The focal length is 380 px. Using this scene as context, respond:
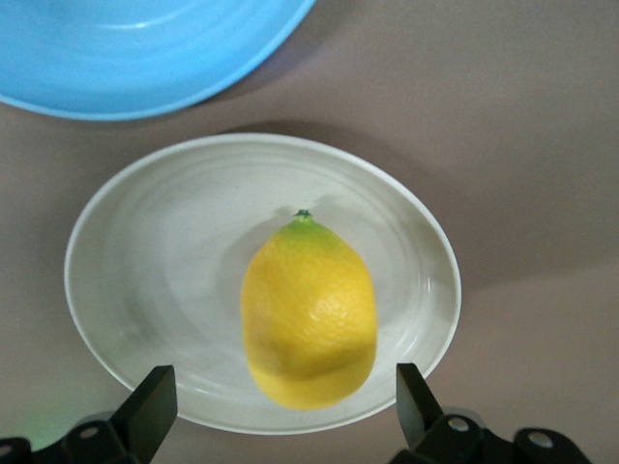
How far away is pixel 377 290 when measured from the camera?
190mm

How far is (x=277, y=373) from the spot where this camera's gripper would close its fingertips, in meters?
0.009

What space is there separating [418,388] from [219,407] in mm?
149

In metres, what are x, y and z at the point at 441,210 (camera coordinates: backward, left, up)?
(-0.183, -0.064, 0.011)

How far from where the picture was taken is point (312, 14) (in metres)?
0.139

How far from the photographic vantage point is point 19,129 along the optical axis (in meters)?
0.162

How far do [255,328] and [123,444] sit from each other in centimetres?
7.2

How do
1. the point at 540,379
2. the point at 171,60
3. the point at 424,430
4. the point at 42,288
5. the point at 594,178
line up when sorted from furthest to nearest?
the point at 540,379 > the point at 42,288 > the point at 594,178 > the point at 171,60 > the point at 424,430

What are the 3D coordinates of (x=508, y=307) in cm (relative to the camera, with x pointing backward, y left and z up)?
(-21.4, -11.3, -4.3)

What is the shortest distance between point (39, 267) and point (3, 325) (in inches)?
2.35

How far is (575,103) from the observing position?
0.156 meters

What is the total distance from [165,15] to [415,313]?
173 millimetres

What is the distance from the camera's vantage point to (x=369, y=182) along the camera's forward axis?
163 mm

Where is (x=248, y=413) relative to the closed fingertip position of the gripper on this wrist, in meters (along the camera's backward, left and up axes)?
(-0.067, 0.029, -0.052)

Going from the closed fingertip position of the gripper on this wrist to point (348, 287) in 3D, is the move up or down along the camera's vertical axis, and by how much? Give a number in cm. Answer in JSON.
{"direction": "up", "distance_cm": 3.6}

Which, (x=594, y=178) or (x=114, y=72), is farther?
(x=594, y=178)

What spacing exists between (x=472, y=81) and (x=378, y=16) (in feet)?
0.154

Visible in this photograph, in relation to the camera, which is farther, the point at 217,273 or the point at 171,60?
the point at 217,273

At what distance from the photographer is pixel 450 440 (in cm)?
9.8

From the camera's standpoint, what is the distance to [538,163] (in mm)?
170

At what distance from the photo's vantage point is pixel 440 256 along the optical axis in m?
0.172

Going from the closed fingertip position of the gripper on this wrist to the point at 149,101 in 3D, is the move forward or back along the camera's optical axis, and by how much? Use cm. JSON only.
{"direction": "back", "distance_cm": 2.0}

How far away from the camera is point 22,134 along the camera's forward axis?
6.42 inches

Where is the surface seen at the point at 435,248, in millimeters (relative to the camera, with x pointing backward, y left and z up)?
(-171, -57, -7)

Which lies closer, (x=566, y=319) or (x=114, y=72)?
(x=114, y=72)

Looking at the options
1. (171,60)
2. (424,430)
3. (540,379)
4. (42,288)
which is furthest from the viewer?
(540,379)

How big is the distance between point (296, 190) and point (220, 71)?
5.7cm
